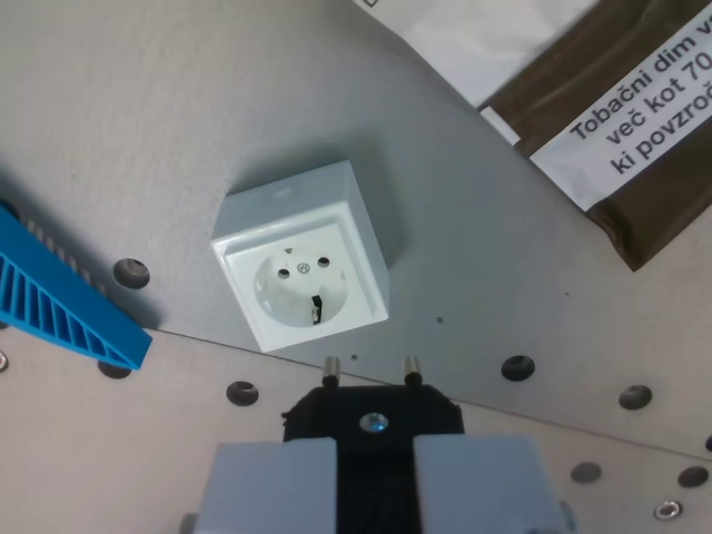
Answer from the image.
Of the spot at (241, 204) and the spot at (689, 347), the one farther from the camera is the spot at (689, 347).
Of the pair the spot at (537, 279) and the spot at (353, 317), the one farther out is the spot at (537, 279).
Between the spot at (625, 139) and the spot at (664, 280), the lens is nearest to the spot at (625, 139).
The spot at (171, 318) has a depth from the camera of 35.3 centimetres.
